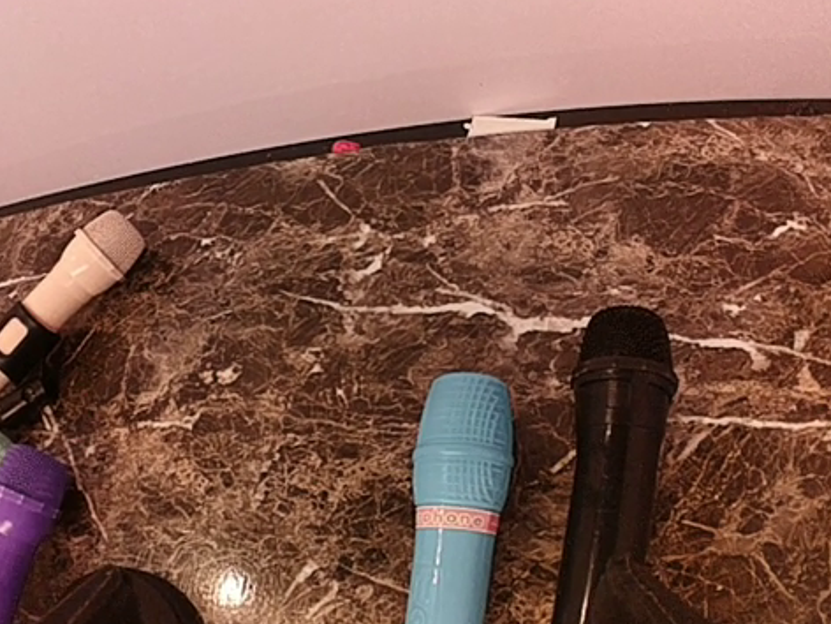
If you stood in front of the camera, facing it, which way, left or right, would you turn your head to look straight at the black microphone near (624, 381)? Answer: Left.
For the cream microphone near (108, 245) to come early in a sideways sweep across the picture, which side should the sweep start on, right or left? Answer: Left.
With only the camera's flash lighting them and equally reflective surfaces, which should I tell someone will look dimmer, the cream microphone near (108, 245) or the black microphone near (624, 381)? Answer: The cream microphone.
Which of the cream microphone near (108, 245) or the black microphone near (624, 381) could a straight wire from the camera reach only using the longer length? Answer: The cream microphone.
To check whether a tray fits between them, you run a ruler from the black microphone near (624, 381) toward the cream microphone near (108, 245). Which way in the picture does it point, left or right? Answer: Left.
